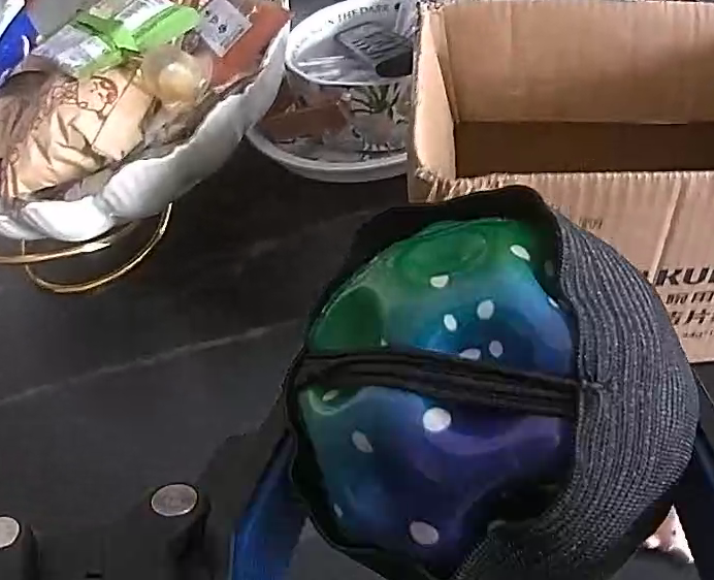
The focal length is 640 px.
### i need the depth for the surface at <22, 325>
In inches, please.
Approximately 17.1 inches

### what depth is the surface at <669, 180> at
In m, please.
Approximately 0.221 metres

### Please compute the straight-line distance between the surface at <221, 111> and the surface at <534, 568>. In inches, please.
Approximately 12.8 inches

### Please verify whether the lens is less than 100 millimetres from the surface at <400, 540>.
Yes

